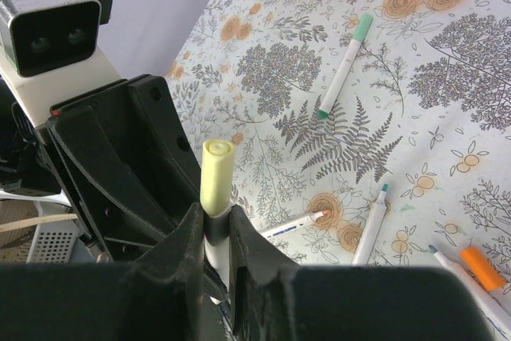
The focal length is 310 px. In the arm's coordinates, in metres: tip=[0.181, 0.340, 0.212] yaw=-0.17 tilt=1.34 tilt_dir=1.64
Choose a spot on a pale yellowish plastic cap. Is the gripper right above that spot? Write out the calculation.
Pale yellowish plastic cap: at (217, 148)
Spot straight below the gripper: (375, 247)
Offset right in the picture ≈ 0.032 m (as if seen from straight overhead; perspective puts the point's pixel left of the landing spot)
Offset up in the picture ≈ 0.011 m
Picture right, in the arm's axes = (cos(yaw), sin(yaw)) = (cos(-0.17), sin(-0.17)) = (0.986, -0.169)
Picture up, in the arm's axes = (-sin(yaw), cos(yaw)) = (0.169, 0.986)
Move = offset right × picture right + offset up × picture up = 0.032 × (0.986, -0.169) + 0.011 × (0.169, 0.986) = (0.033, 0.005) m
Target = tip + move = (0.181, 0.340) + (0.033, 0.005) = (0.214, 0.345) m
Length of the move = √(0.033² + 0.005²) = 0.033 m
Lined up (within 0.02 m)? 0.033 ≥ 0.02, so no
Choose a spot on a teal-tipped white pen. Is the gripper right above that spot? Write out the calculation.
Teal-tipped white pen: at (365, 21)
Spot straight below the gripper: (375, 247)
Offset right in the picture ≈ 0.033 m (as if seen from straight overhead; perspective puts the point's pixel left of the landing spot)
Offset up in the picture ≈ 0.243 m
Picture right, in the arm's axes = (cos(yaw), sin(yaw)) = (cos(-0.17), sin(-0.17)) = (0.986, -0.169)
Picture up, in the arm's axes = (-sin(yaw), cos(yaw)) = (0.169, 0.986)
Move = offset right × picture right + offset up × picture up = 0.033 × (0.986, -0.169) + 0.243 × (0.169, 0.986) = (0.074, 0.234) m
Target = tip + move = (0.181, 0.340) + (0.074, 0.234) = (0.255, 0.574) m
Length of the move = √(0.074² + 0.234²) = 0.245 m
Lined up (within 0.02 m)? 0.245 ≥ 0.02, so no
